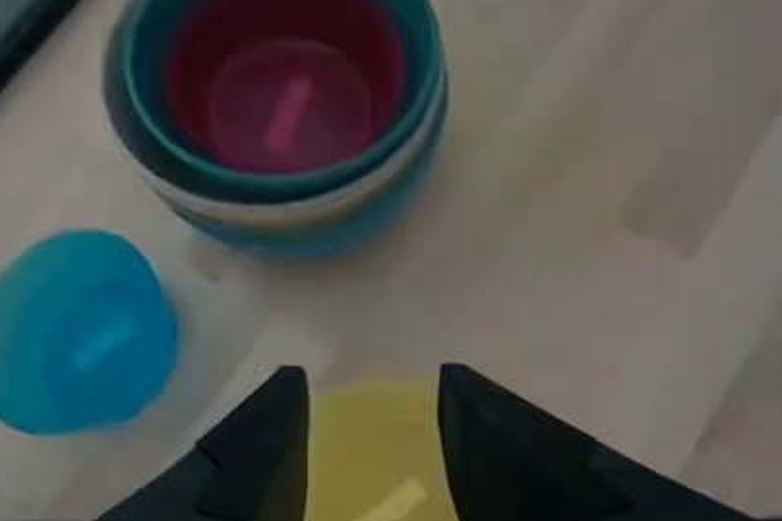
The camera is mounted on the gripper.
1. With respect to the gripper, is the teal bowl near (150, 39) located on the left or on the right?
Hmm, left.
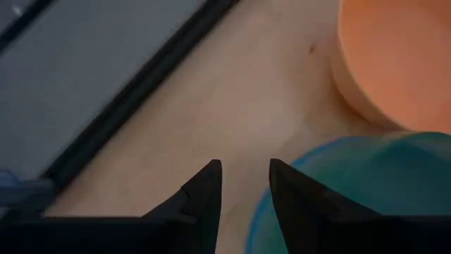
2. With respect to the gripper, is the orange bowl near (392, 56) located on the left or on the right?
Hmm, right.
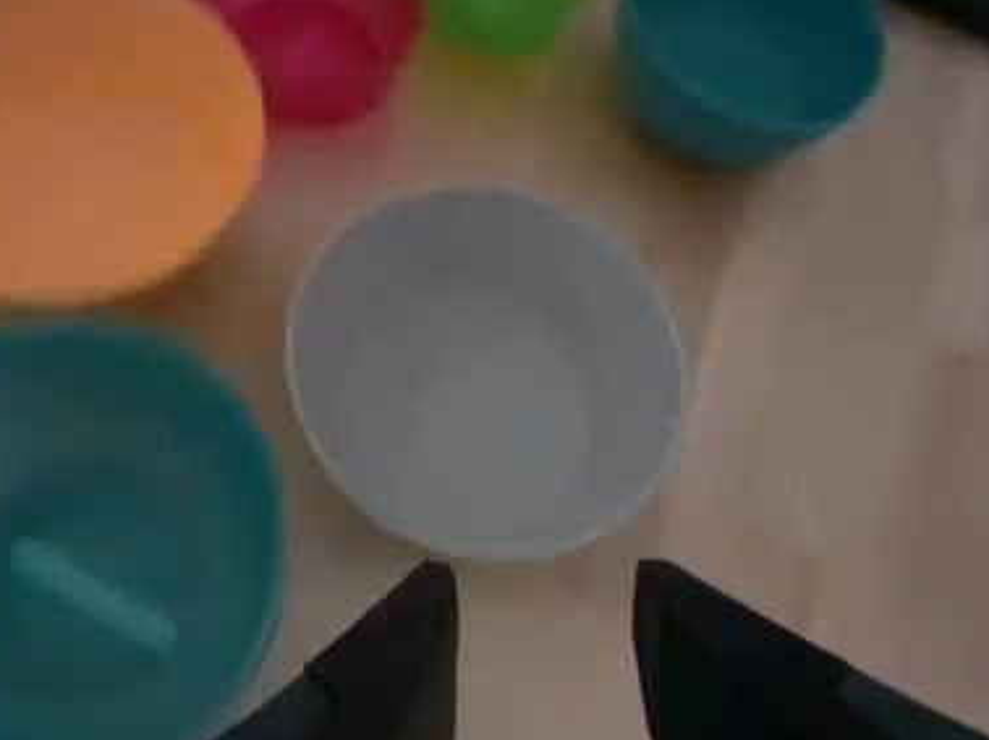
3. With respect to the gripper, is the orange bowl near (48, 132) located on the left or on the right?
Hmm, left.
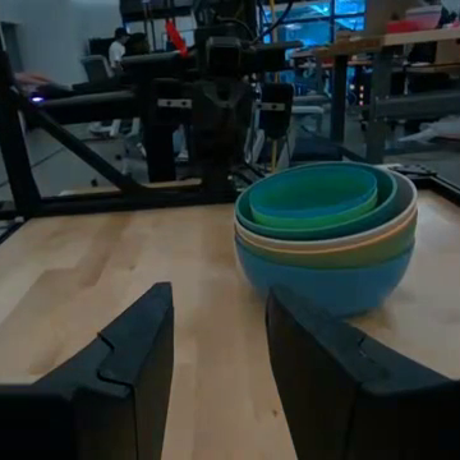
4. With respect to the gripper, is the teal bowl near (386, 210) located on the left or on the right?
Hmm, right.
